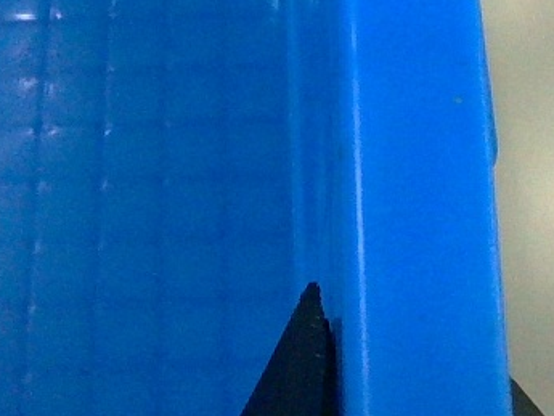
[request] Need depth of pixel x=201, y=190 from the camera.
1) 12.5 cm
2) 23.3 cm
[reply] 2
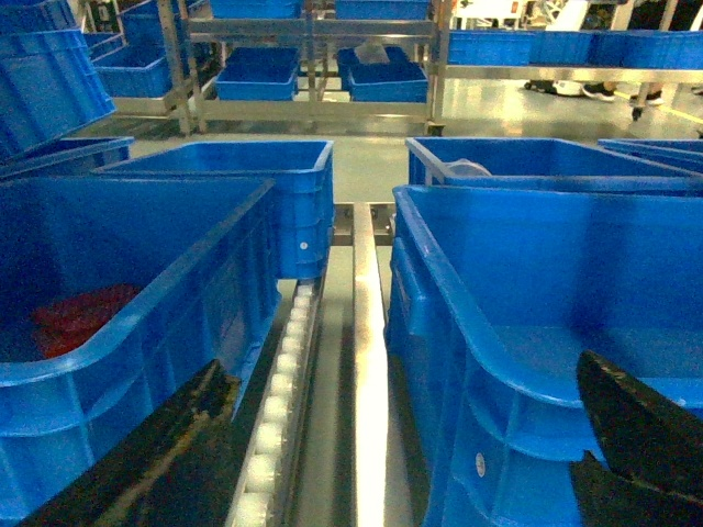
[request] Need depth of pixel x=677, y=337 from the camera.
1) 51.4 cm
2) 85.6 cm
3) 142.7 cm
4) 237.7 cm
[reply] 1
